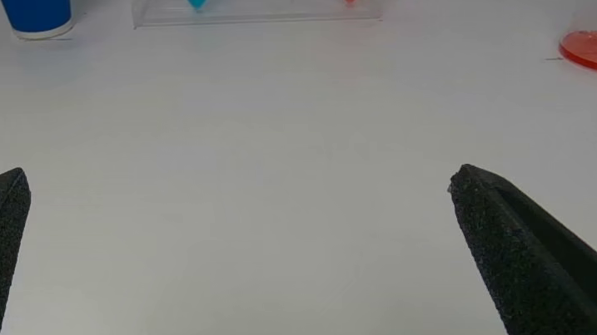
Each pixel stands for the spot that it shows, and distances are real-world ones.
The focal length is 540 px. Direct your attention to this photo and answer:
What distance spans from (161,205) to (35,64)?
23.1 centimetres

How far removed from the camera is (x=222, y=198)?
12.95 inches

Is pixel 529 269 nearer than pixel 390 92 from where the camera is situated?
Yes

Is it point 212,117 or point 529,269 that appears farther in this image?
point 212,117

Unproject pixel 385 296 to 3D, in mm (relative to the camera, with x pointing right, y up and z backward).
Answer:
(43, -66, -280)

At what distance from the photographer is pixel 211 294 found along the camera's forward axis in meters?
0.270

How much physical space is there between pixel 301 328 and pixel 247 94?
220 millimetres

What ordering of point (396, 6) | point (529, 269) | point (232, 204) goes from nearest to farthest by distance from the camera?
point (529, 269) → point (232, 204) → point (396, 6)

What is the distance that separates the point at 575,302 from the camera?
8.8cm

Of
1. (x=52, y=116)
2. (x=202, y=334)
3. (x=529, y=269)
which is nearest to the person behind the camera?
(x=529, y=269)

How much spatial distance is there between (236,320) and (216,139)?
15.4cm

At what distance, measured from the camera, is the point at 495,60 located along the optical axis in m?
0.495

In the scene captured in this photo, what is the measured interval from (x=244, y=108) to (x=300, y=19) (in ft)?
0.568

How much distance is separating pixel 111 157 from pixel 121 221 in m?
0.066

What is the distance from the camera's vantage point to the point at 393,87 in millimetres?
448

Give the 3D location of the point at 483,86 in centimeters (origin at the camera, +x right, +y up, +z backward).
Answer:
(14.2, 6.3, -45.7)

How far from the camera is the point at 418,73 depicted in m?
0.470

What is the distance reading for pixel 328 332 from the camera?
0.849 feet

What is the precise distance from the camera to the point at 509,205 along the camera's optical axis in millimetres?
112

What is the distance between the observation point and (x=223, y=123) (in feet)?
1.289

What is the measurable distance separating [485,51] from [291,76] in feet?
0.576

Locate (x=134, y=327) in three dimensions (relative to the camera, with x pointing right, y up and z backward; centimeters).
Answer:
(-8.0, -7.9, -25.0)

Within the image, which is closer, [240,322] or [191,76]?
[240,322]
